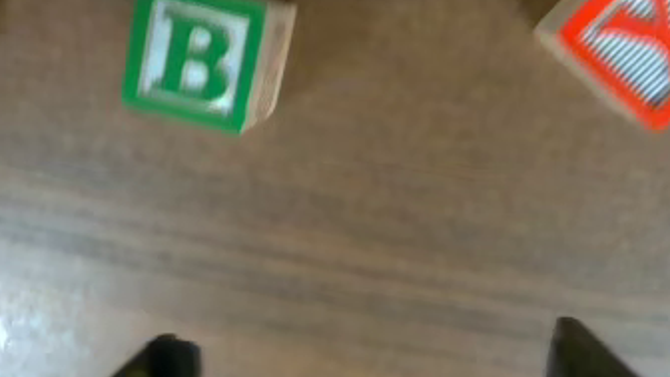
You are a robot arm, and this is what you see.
Q1. A vertical line starts at the photo's centre and slides sideways. To cross the cube at (x=210, y=30) before reaching a side edge, which way should it slide, right or left?
A) right B) left
A1. B

Q2. If the image were mistakenly rotated a full 360 degrees, which side of centre would the cube at (x=210, y=30) land on, right or left?
A) right B) left
A2. B

